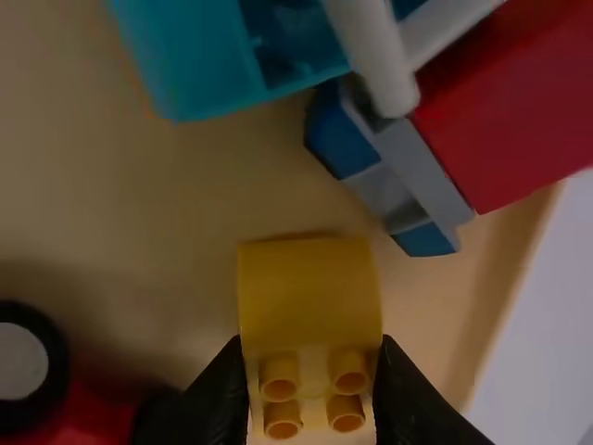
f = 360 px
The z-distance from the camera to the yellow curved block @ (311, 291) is 8 centimeters.
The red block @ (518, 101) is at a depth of 7 centimeters.
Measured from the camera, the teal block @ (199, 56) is 5 centimeters away.
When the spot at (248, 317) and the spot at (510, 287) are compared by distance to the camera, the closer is the spot at (248, 317).
